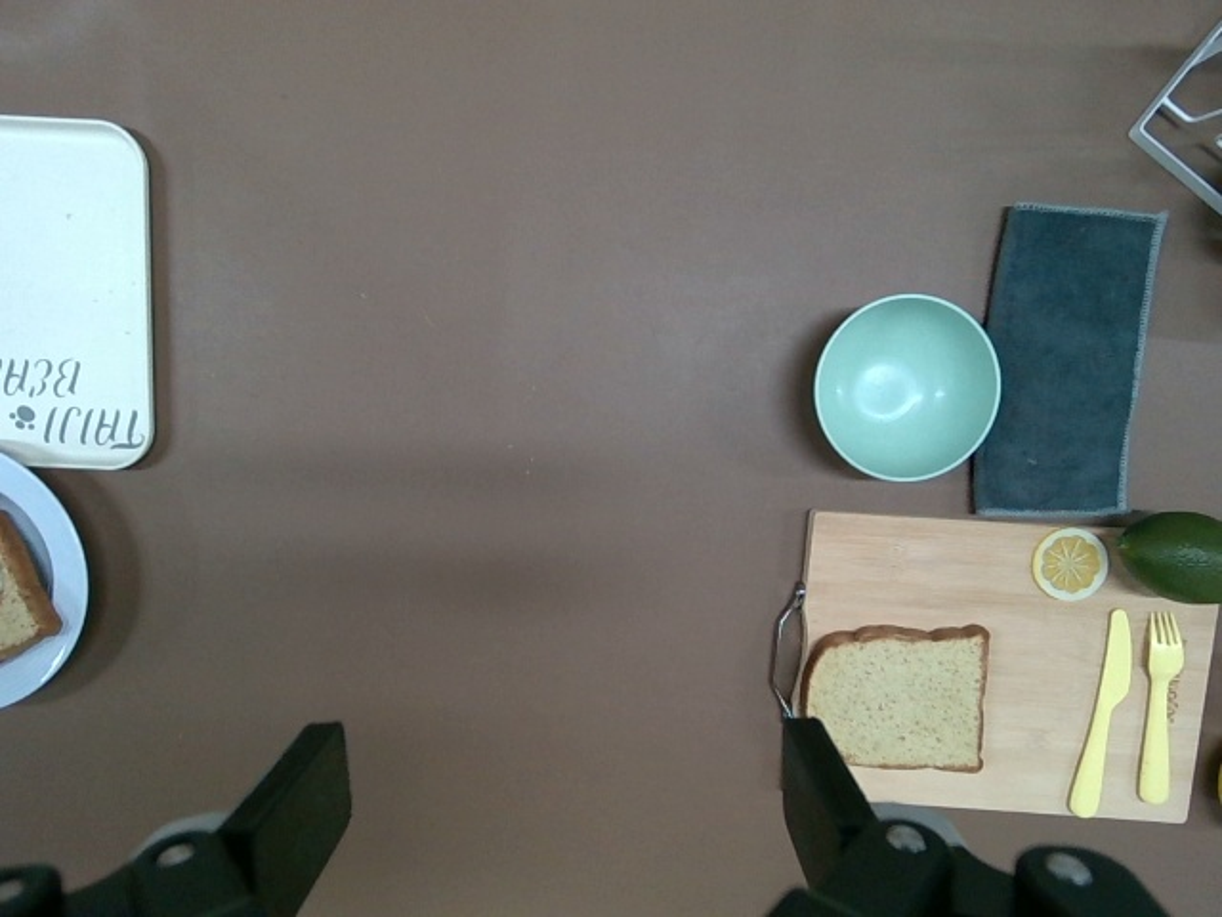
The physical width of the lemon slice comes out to 6.0 centimeters.
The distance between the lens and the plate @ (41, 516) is 56.6 centimeters.
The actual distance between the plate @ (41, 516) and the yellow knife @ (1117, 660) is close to 85.4 centimeters.
